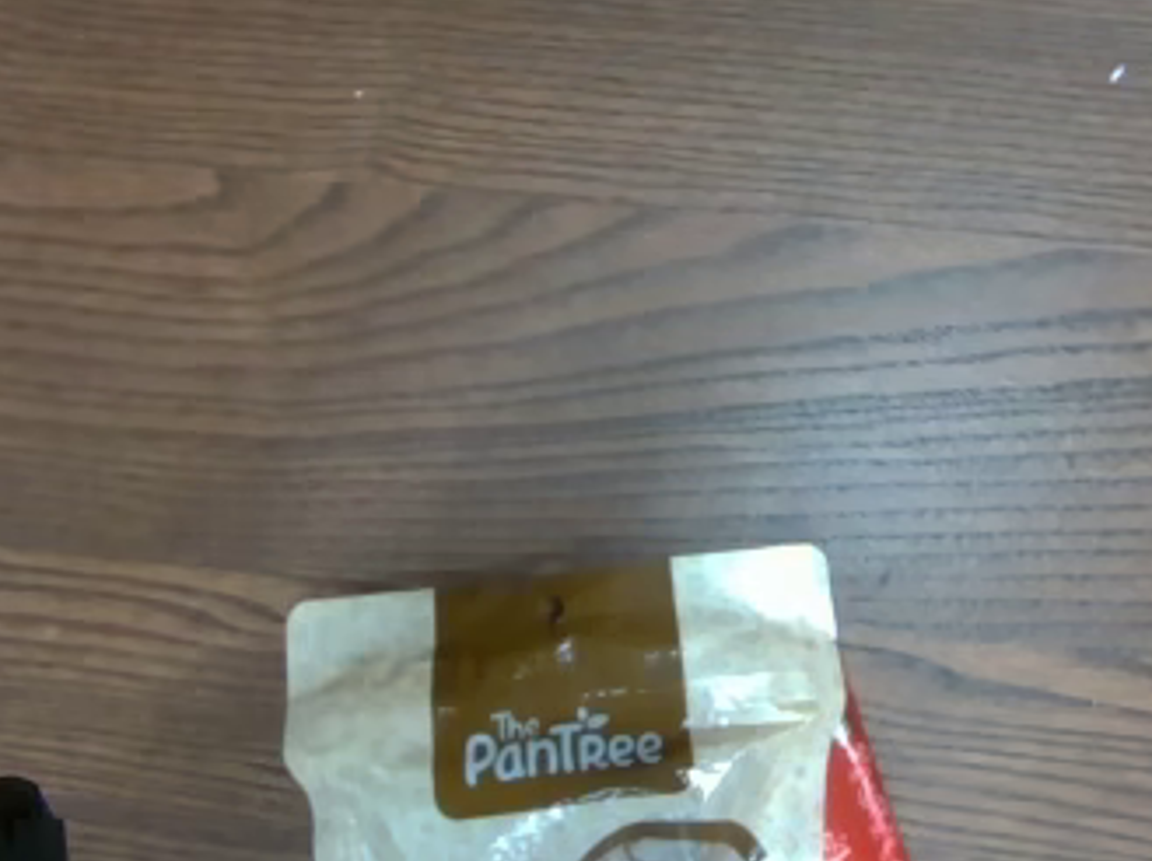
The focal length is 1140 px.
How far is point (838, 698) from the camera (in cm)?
31.7
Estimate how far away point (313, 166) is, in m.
0.35
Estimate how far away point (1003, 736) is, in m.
0.33
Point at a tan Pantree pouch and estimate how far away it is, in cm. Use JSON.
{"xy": [561, 726], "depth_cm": 30.7}
